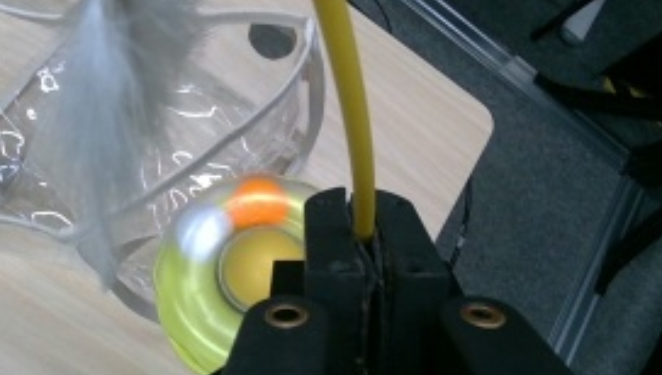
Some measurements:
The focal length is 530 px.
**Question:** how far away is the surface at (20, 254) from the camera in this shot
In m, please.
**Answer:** That's 0.420 meters.

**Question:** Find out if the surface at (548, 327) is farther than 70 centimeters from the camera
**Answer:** yep

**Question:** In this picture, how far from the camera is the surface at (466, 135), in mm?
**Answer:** I'd estimate 572 millimeters.

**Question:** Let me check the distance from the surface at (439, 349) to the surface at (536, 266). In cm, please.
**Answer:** About 130.3 centimeters.

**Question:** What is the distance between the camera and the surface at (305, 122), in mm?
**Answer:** Looks like 515 millimeters.

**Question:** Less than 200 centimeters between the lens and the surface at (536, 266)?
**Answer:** yep

